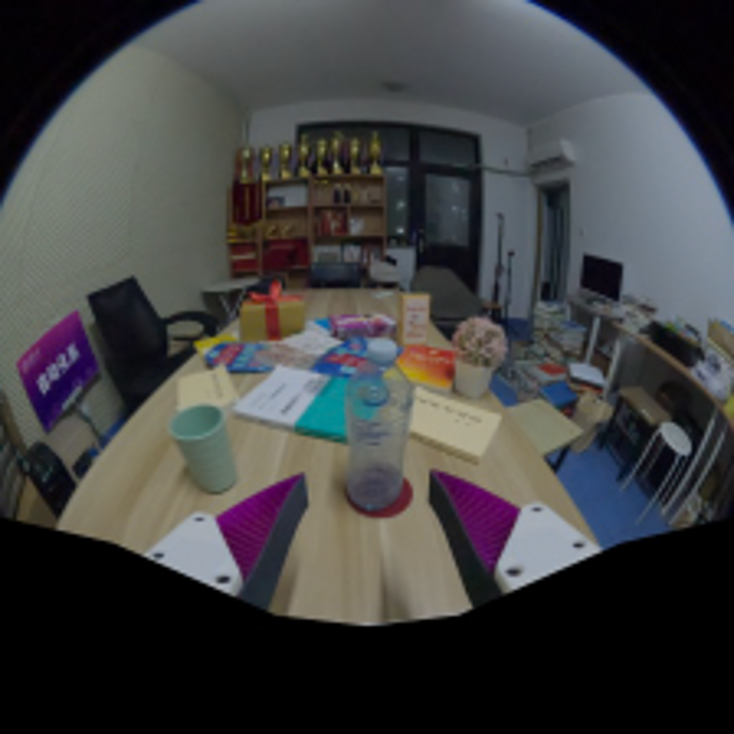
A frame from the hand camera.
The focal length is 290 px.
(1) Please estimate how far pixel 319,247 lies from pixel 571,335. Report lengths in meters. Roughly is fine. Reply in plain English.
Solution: The distance is about 2.7m.
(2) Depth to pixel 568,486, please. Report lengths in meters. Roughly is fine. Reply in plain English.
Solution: Depth: 1.2m.
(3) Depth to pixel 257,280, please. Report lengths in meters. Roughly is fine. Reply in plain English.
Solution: 2.6m.
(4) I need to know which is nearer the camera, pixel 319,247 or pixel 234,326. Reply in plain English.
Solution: Pixel 234,326 is nearer.
